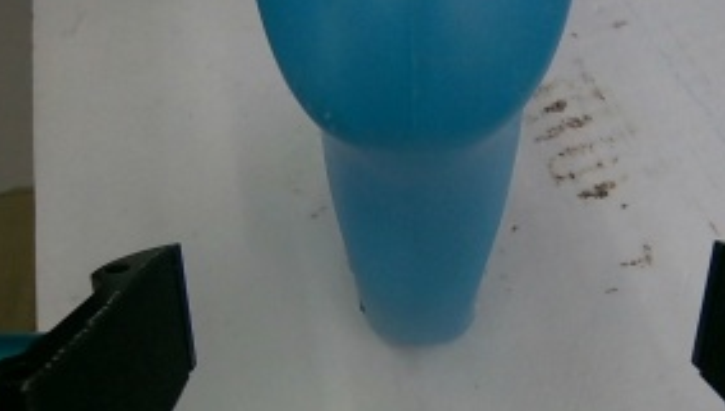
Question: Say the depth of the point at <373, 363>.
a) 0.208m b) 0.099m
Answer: a

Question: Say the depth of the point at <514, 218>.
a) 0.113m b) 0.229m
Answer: b

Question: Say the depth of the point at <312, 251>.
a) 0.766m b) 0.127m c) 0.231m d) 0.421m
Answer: c

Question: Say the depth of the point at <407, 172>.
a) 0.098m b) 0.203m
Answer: a

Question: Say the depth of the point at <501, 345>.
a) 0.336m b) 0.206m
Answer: b

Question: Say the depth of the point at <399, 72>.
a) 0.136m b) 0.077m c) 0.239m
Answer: b

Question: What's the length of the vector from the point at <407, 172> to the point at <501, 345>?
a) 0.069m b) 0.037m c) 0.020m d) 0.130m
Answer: d

